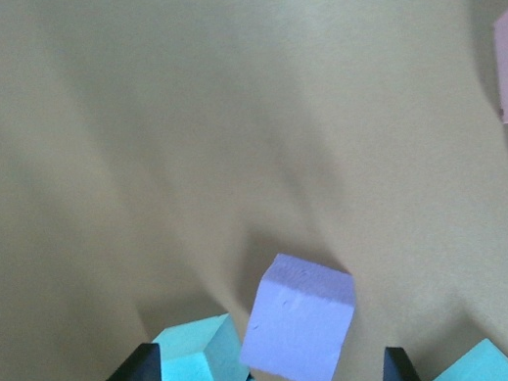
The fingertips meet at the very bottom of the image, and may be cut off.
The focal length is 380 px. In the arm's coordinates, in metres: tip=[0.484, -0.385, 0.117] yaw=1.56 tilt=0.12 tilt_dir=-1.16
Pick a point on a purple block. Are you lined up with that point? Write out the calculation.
Purple block: at (299, 321)
Where the gripper would land: (291, 311)
Offset right in the picture ≈ 0.004 m
Offset up in the picture ≈ -0.006 m
Picture right, in the arm's axes = (cos(yaw), sin(yaw)) = (cos(1.56), sin(1.56)) = (0.011, 1.000)
Picture up, in the arm's axes = (-sin(yaw), cos(yaw)) = (-1.000, 0.011)
Move = offset right × picture right + offset up × picture up = 0.004 × (0.011, 1.000) + (-0.006) × (-1.000, 0.011) = (0.006, 0.004) m
Target = tip + move = (0.484, -0.385) + (0.006, 0.004) = (0.490, -0.381) m
Length of the move = √(0.006² + 0.004²) = 0.007 m
Lined up (within 0.02 m)? 0.007 < 0.02, so yes
